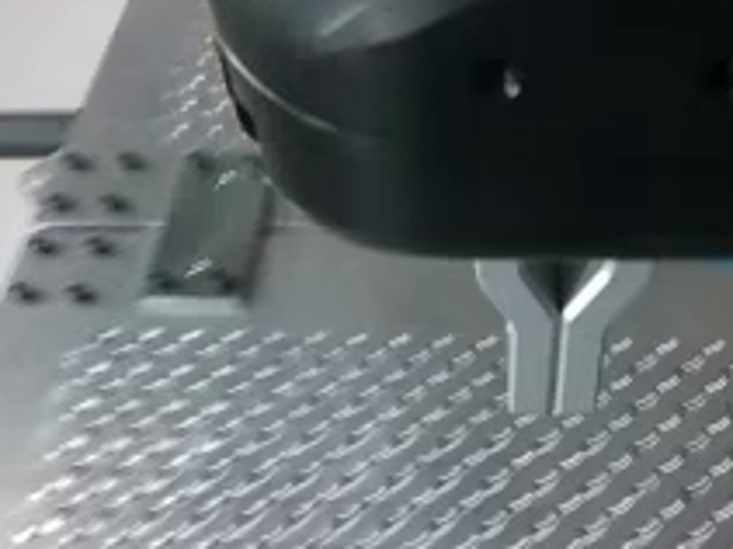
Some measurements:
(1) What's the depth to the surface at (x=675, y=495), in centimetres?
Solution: Roughly 40.4 cm.
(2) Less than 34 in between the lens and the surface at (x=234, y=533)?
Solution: Yes
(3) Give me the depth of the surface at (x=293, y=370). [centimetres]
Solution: About 48.1 cm from the camera.
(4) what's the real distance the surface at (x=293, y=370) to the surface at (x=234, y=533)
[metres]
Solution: About 0.081 m.
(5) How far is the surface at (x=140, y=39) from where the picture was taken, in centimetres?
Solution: Estimated at 65.9 cm.
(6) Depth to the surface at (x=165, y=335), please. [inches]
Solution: That's 20.0 in.
